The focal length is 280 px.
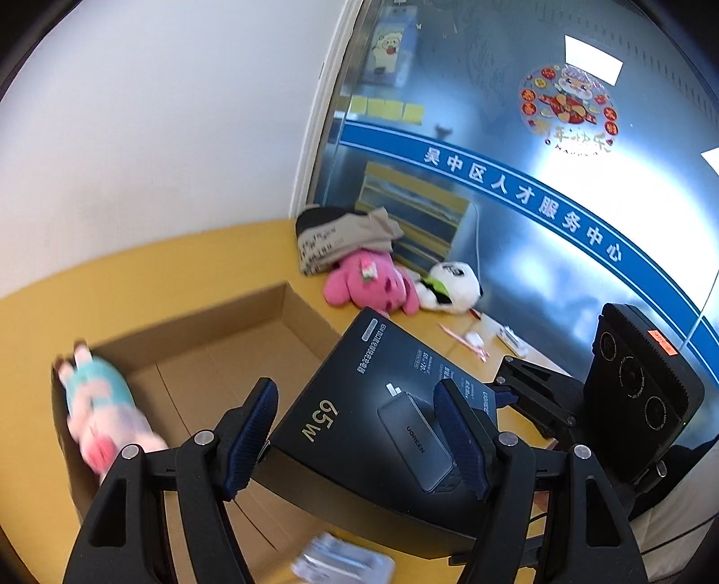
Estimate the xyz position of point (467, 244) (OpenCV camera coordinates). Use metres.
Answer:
(0.352, -0.206, 0.808)

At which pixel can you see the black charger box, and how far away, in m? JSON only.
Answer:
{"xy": [387, 400], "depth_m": 0.112}

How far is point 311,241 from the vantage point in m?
0.749

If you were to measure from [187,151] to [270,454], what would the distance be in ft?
2.830

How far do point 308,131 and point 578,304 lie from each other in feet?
3.593

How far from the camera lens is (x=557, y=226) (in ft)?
1.943

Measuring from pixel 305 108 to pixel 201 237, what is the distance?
1.942 feet

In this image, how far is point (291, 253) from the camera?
31.93 inches

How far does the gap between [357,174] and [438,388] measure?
1029 mm

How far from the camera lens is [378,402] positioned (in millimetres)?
110

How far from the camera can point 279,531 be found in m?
0.232

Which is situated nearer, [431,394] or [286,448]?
[286,448]

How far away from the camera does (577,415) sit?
5.20 inches

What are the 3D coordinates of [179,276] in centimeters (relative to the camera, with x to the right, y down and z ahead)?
(-42.7, -7.9, 57.2)

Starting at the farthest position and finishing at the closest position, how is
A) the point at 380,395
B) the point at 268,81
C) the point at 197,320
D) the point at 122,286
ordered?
the point at 268,81 > the point at 122,286 > the point at 197,320 > the point at 380,395

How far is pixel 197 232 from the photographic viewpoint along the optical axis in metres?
0.781

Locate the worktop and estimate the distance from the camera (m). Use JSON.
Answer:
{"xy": [148, 265], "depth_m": 0.571}

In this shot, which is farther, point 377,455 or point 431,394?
point 431,394

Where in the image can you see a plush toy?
(104,413)

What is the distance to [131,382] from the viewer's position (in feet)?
1.016
